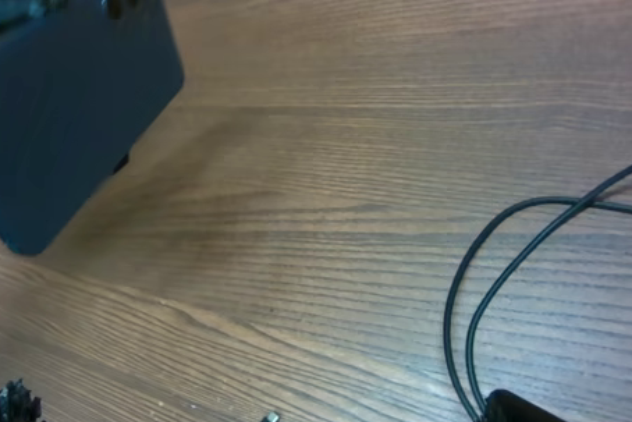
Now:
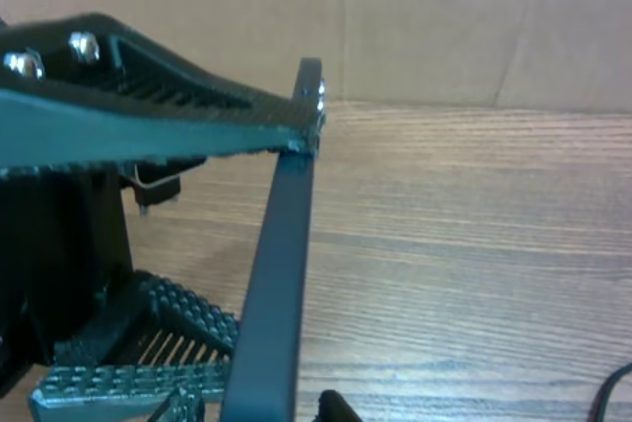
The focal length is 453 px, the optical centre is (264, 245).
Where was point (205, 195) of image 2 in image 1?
[203, 85]
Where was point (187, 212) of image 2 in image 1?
[189, 100]
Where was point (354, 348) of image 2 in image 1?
[296, 198]
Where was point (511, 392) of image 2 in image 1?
[414, 227]
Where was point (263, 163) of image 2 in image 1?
[253, 51]
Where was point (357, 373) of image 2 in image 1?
[294, 216]
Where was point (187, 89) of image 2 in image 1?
moved
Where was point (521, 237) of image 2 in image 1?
[462, 95]
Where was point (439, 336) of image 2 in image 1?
[366, 185]
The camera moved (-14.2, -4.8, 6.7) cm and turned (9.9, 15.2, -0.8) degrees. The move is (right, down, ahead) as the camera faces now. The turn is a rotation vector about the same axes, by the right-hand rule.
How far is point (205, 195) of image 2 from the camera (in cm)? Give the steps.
In image 1: (203, 85)
Lens distortion: small
Corrected for the turn = (203, 85) rotated by (-9.9, -15.2, 0.8) degrees = (81, 159)
Parallax in x = 81 − 205 = -124 px
Pixels from centre = 81 − 264 = -183 px
Depth = (focal length × move right − pixels from centre × move ahead) ÷ parallax = (453 × (-14.2) − (-183) × 6.7) ÷ (-124) = (-6432.6 − (-1226.1)) ÷ (-124) = -5206.5 ÷ (-124) = 42.0 cm
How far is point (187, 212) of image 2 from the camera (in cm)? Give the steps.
In image 1: (189, 100)
Lens distortion: small
Corrected for the turn = (189, 100) rotated by (-9.9, -15.2, 0.8) degrees = (64, 173)
Parallax in x = 64 − 187 = -123 px
Pixels from centre = 64 − 264 = -200 px
Depth = (focal length × move right − pixels from centre × move ahead) ÷ parallax = (453 × (-14.2) − (-200) × 6.7) ÷ (-123) = (-6432.6 − (-1340)) ÷ (-123) = -5092.6 ÷ (-123) = 41.4 cm
